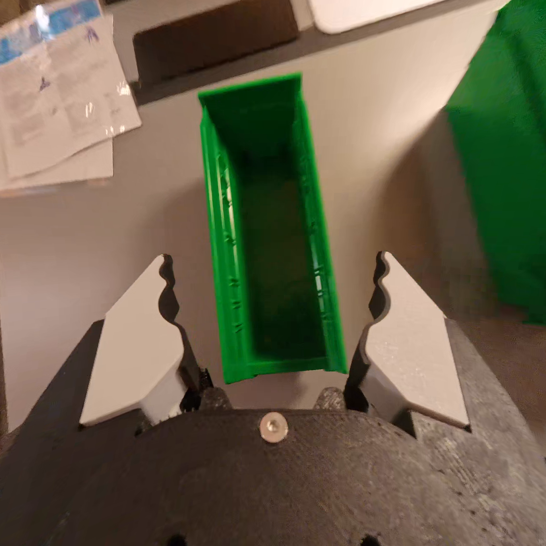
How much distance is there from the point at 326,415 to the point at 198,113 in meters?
0.414

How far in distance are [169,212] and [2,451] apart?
39.9 cm

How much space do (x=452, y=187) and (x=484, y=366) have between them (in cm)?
31.1

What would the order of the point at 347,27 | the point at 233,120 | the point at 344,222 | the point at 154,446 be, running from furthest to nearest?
the point at 347,27 → the point at 344,222 → the point at 233,120 → the point at 154,446

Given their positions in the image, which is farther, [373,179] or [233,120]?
[373,179]

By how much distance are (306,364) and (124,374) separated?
202mm

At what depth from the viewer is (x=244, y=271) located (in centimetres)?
28.4

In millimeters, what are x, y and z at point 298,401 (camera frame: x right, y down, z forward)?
(32, 160, 284)

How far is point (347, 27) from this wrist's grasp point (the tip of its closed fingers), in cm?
39.2

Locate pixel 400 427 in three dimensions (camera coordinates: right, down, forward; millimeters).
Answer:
(33, 40, 59)

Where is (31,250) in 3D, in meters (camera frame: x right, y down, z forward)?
(-0.364, -0.034, 0.345)

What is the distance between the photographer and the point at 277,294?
0.300m

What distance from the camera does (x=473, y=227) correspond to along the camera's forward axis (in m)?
0.283

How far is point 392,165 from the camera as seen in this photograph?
30.2cm

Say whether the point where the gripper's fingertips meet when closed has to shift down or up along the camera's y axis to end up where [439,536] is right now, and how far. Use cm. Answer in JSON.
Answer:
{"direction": "down", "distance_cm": 5.9}

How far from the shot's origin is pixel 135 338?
76 mm

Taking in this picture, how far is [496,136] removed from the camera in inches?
9.03

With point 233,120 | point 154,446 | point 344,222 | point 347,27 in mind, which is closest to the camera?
point 154,446

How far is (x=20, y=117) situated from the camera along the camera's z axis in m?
0.370

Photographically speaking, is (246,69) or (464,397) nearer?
(464,397)

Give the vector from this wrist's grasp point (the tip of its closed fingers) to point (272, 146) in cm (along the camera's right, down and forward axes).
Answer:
(-0.1, -15.2, 15.0)

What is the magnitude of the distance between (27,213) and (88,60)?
264 millimetres

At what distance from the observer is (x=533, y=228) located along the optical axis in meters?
0.214

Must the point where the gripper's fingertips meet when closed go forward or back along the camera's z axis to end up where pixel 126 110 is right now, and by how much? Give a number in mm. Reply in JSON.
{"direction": "forward", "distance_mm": 199}

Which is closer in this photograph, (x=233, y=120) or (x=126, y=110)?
(x=233, y=120)

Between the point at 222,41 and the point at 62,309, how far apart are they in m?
0.464

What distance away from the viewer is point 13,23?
391mm
